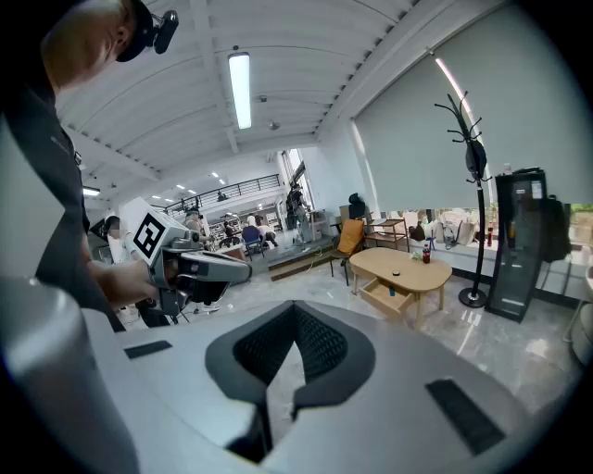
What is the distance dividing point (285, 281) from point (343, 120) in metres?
3.09

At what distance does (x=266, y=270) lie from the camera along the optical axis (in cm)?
300.6

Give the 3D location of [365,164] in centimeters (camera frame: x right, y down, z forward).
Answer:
(124.1, -124.5, 221.8)

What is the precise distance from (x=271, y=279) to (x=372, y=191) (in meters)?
2.50

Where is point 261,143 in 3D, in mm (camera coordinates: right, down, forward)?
(-764, -1974, 2730)

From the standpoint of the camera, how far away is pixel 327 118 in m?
2.32

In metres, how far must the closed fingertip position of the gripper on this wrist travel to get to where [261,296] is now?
2.18

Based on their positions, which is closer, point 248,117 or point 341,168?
point 248,117

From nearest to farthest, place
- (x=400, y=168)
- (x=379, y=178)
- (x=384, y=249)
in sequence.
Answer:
(x=384, y=249), (x=400, y=168), (x=379, y=178)

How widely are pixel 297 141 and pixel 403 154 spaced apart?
229.7 cm

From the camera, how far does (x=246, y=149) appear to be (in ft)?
8.70

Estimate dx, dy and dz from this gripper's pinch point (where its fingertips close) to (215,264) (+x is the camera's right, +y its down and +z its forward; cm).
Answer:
(-10.5, -1.0, 6.9)

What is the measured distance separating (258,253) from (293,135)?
3.06m

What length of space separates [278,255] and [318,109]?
3.17 metres

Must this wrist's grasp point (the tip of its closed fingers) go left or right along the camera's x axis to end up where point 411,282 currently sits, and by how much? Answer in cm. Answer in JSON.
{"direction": "right", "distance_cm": 79.0}

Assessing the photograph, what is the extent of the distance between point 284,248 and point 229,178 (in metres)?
2.67

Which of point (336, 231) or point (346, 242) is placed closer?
point (346, 242)

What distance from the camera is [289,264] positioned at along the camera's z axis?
2.82 meters

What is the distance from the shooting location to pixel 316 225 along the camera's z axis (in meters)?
3.55

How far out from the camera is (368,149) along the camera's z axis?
208.7 centimetres

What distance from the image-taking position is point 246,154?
105.08 inches

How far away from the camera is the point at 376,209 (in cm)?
232.9

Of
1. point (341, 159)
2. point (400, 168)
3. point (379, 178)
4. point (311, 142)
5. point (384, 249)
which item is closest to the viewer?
point (384, 249)

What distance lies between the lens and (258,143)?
270.9 cm

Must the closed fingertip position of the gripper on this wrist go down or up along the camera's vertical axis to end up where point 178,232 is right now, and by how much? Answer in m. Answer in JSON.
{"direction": "up", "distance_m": 0.054}

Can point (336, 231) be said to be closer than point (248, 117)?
No

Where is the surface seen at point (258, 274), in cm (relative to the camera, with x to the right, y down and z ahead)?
(-81.5, 89.5, 291.9)
